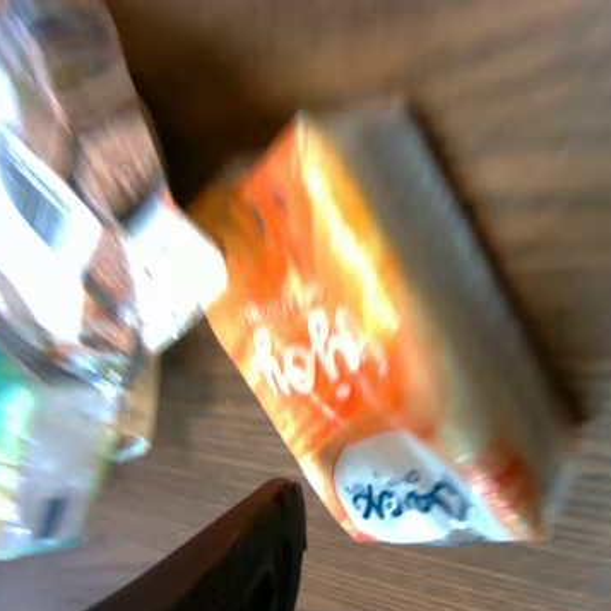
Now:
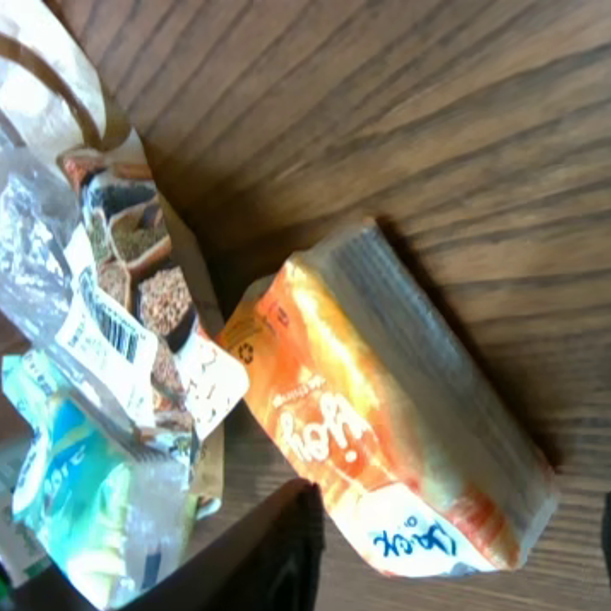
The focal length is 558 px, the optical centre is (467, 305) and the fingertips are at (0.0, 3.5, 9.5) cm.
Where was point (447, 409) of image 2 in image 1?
[475, 344]
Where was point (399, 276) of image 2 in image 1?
[428, 176]
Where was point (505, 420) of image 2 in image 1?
[532, 367]
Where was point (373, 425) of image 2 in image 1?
[383, 352]
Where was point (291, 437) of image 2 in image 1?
[266, 360]
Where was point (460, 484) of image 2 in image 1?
[487, 434]
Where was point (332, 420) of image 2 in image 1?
[323, 344]
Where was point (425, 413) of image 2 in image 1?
[455, 342]
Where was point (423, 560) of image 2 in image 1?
[414, 524]
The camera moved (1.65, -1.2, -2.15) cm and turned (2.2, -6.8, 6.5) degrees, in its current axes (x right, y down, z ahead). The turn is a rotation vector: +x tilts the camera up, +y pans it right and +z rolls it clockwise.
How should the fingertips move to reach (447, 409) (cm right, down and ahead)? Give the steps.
In image 1: (475, 344)
Lens distortion: small
Without the rotation = (475, 344) rotated by (-2.2, 6.8, -6.5) degrees = (547, 361)
Parallax in x = 547 - 447 = 100 px
Pixels from centre = 547 - 467 = 80 px
Depth = (focal length * move right - pixels from centre * move ahead) / parallax = (558 * 1.65 - 80 * (-2.15)) / 100 = (920.7 - (-172)) / 100 = 1092.7 / 100 = 10.9 cm
Right of the camera = (x - centre x) * depth / focal length = (447 - 467) * 10.9 / 558 = -0.4 cm
Down from the camera = (y - centre y) * depth / focal length = (409 - 305) * 10.9 / 558 = 2.0 cm
Offset = (right, down, depth) - fingertips = (-0.4, 2.0, 10.9) - (0.0, 3.5, 9.5) = (-0.4, -1.5, 1.4) cm
Is that point where the fingertips would close? no
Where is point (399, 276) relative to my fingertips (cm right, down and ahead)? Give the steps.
In image 1: (428, 176)
Lens distortion: small
Without the rotation = (428, 176) rotated by (-2.2, 6.8, -6.5) degrees = (481, 200)
Parallax in x = 481 - 399 = 82 px
Pixels from centre = 481 - 467 = 14 px
Depth = (focal length * move right - pixels from centre * move ahead) / parallax = (558 * 1.65 - 14 * (-2.15)) / 82 = (920.7 - (-30.1)) / 82 = 950.8 / 82 = 11.6 cm
Right of the camera = (x - centre x) * depth / focal length = (399 - 467) * 11.6 / 558 = -1.4 cm
Down from the camera = (y - centre y) * depth / focal length = (276 - 305) * 11.6 / 558 = -0.6 cm
Offset = (right, down, depth) - fingertips = (-1.4, -0.6, 11.6) - (0.0, 3.5, 9.5) = (-1.4, -4.1, 2.1) cm
Is that point where the fingertips would close? no
